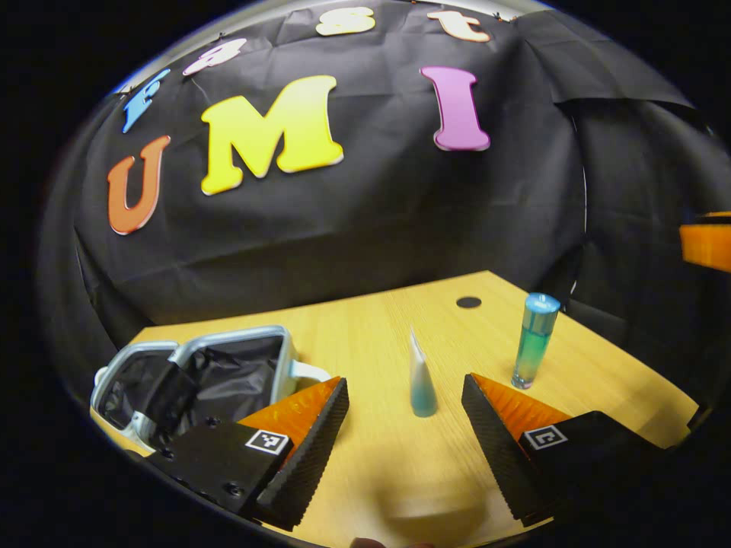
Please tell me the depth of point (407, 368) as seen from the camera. 332mm.
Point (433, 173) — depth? 523mm.
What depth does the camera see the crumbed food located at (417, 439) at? Not visible.
